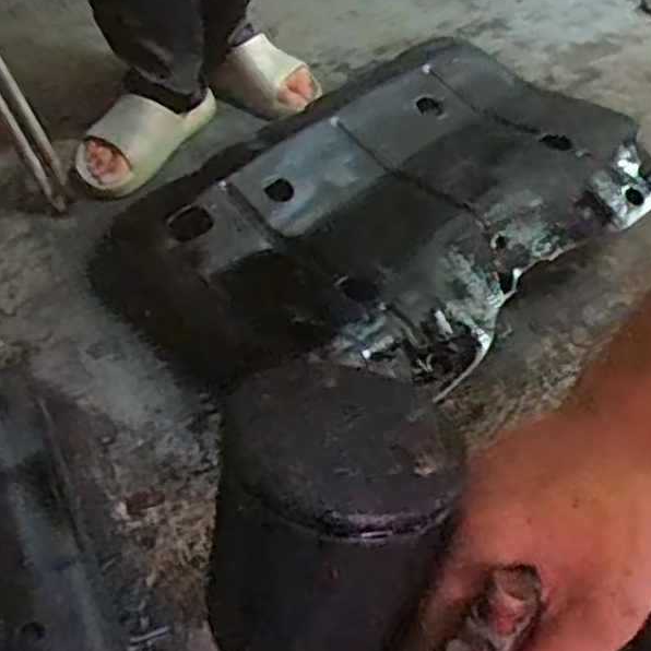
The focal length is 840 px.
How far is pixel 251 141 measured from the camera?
1.095 m

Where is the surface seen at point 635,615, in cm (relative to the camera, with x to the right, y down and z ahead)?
(10.4, 9.8, 28.5)

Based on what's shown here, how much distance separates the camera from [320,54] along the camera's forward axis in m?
1.383

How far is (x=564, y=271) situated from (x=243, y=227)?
41.0cm

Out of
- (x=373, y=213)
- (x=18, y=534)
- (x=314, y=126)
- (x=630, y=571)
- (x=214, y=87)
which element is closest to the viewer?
(x=630, y=571)

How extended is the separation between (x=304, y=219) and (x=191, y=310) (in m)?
0.172

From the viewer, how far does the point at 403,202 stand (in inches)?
40.63

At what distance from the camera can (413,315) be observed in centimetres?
93.6

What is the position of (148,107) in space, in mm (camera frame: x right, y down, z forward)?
(-254, -313, 1192)

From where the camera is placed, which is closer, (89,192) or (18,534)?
(18,534)

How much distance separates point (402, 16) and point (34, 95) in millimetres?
642

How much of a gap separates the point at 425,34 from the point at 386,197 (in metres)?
0.545

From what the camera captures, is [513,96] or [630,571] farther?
[513,96]

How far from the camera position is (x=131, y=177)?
3.815 ft

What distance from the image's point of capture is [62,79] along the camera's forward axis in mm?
1284

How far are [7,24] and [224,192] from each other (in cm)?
67.6

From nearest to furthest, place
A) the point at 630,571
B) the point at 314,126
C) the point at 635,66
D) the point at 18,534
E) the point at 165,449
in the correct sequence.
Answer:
1. the point at 630,571
2. the point at 18,534
3. the point at 165,449
4. the point at 314,126
5. the point at 635,66

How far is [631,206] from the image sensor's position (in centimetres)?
107.3

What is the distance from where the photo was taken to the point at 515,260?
3.330ft

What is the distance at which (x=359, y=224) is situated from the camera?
1.002 metres

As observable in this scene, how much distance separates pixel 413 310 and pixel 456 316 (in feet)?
0.161

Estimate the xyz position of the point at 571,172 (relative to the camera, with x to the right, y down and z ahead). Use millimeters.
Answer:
(324, -202, 1087)

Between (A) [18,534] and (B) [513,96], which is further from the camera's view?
(B) [513,96]
